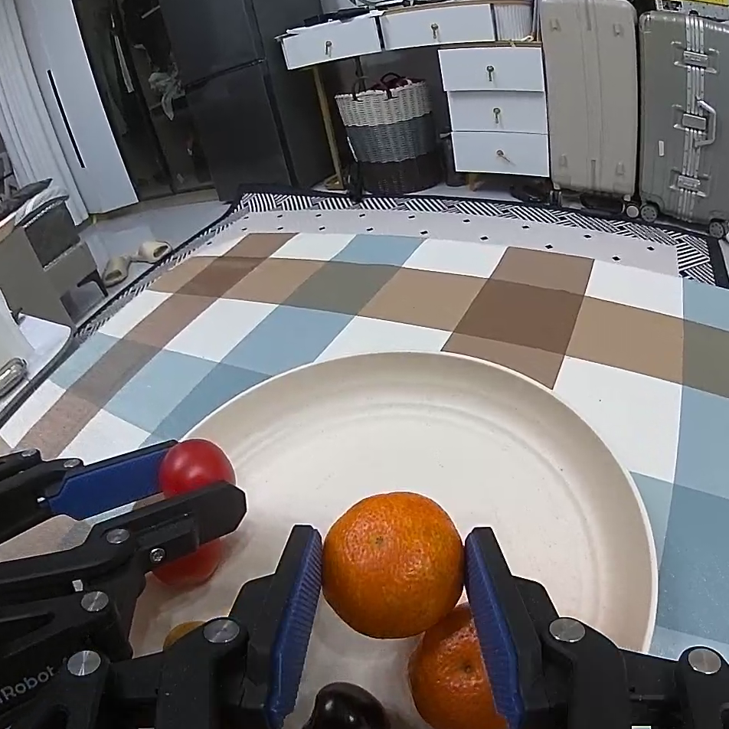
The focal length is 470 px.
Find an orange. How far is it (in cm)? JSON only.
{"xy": [393, 556], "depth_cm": 11.6}
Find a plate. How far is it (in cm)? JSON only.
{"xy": [474, 435], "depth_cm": 20.6}
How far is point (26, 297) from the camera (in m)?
1.013
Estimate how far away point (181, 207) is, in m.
2.425
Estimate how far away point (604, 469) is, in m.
0.163
